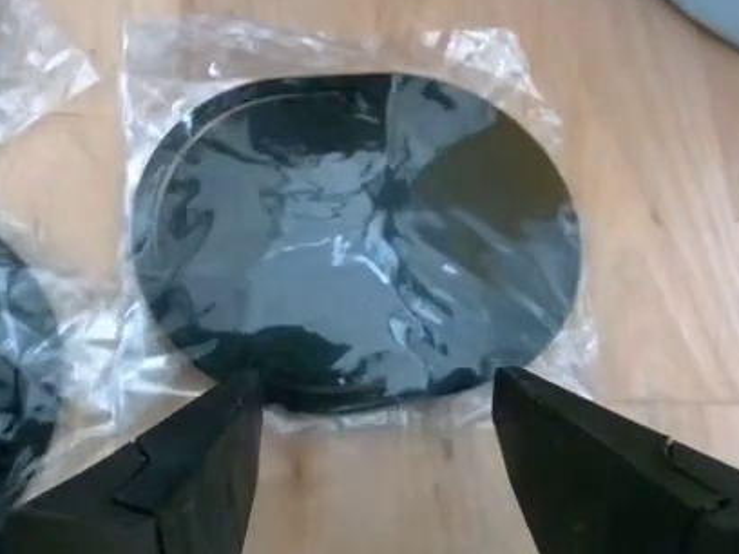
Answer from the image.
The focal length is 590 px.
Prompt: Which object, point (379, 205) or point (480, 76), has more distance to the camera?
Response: Point (480, 76).

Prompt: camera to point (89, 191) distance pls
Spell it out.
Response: Thirteen centimetres.

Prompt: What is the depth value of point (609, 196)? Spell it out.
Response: Sixteen centimetres.

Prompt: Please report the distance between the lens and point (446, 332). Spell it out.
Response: Twelve centimetres.

